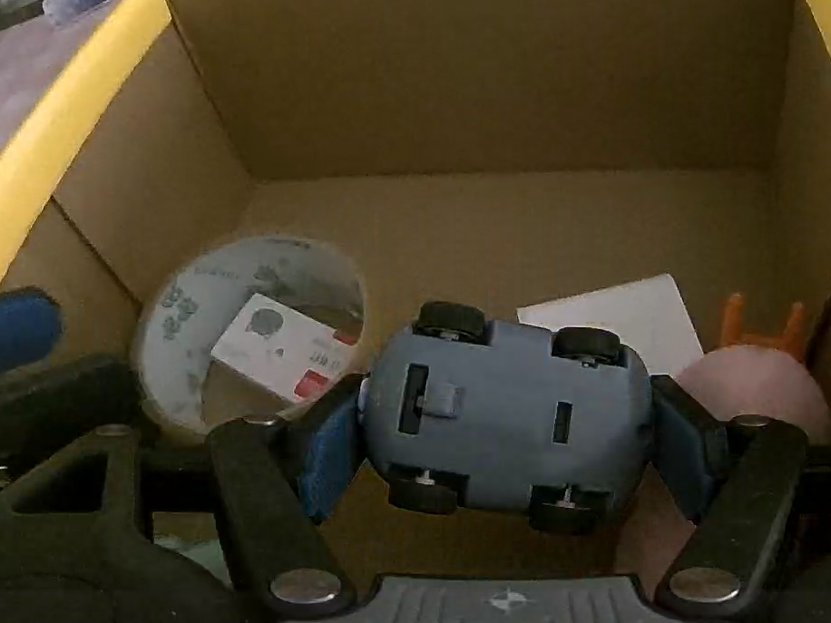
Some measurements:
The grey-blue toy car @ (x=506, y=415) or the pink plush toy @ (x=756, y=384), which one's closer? the grey-blue toy car
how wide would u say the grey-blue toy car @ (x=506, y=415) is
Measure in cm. approx. 3.6 cm
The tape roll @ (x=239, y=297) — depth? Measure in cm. approx. 23.4 cm
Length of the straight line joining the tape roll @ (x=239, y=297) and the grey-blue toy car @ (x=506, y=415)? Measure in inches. approx. 5.9 in
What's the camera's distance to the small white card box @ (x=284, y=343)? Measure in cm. approx. 22.1 cm
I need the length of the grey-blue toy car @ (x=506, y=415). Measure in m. approx. 0.055 m
